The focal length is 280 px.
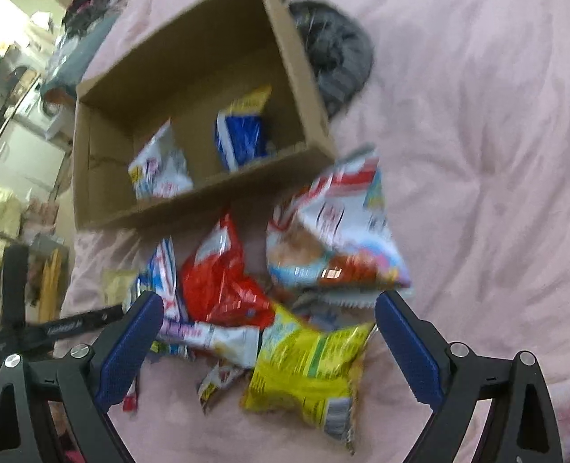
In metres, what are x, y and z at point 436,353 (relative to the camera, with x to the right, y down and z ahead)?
(0.046, 0.037, 0.068)

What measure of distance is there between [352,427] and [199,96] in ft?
1.197

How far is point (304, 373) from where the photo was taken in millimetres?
144

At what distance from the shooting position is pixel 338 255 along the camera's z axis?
150 mm

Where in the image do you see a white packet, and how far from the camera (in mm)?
(160,170), 267 mm

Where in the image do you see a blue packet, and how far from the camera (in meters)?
(240,134), 0.233 meters

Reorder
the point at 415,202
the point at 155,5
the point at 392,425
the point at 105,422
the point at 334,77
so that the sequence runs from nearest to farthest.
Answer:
the point at 105,422
the point at 392,425
the point at 415,202
the point at 334,77
the point at 155,5

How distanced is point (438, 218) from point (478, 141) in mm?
85

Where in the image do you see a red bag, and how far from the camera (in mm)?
(222, 282), 201 mm

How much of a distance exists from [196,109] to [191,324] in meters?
0.251

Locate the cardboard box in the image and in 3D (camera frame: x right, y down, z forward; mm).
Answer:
(102, 170), at (-236, -77, 294)

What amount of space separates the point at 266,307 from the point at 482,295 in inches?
6.12

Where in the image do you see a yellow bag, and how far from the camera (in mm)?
(307,371), 144 mm

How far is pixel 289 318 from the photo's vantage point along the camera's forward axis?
7.13 inches

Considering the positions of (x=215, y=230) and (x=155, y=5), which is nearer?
(x=215, y=230)

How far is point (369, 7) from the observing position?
0.285 meters

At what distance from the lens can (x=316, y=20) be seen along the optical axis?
24.6cm

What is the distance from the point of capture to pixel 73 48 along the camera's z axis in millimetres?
552

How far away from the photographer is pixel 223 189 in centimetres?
20.1

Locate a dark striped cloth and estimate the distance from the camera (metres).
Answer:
[338, 50], 0.243 metres

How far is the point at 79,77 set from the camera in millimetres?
424

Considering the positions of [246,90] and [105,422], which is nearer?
[105,422]

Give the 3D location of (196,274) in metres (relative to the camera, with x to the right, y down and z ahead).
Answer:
(-0.070, 0.034, 0.209)
